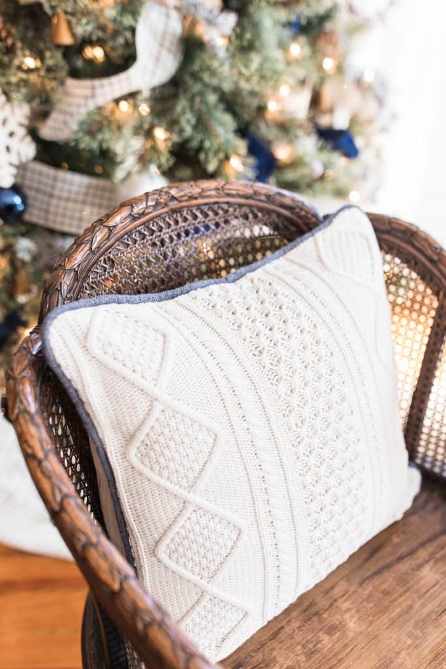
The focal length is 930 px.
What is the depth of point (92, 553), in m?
0.96
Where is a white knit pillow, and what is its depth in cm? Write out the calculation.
Position in the image: (244, 427)
Endpoints: (191, 635), (341, 210)
Span in pixels = sqrt((341 - 191)**2 + (635 - 210)**2) = 451 px
Real span ~ 55.0 cm
Distance from the camera = focal length * real span / span in pixels = 930 * 55.0 / 451 = 113.4 cm
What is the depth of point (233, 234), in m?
1.37
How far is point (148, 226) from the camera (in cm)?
127.0
